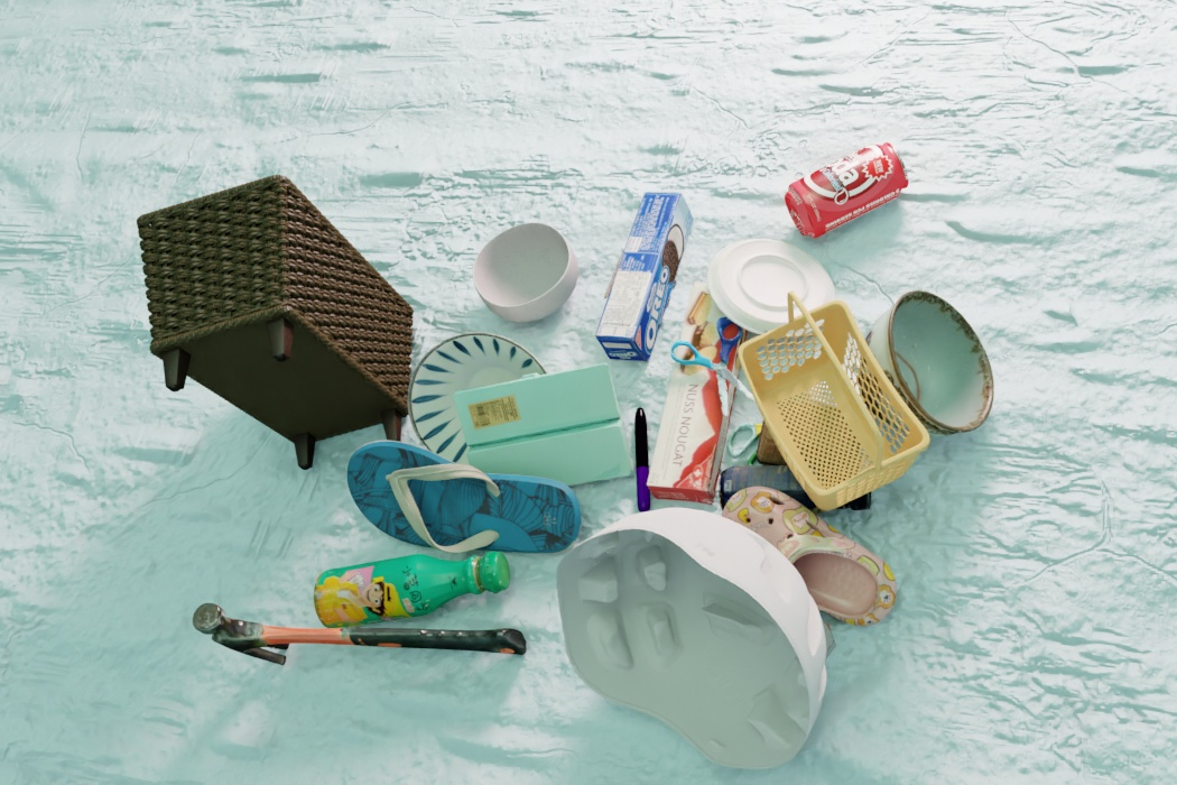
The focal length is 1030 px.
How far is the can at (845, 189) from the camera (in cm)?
127.6
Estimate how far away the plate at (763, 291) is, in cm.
123.1
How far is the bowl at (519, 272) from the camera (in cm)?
132.1
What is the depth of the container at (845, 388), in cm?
101.0
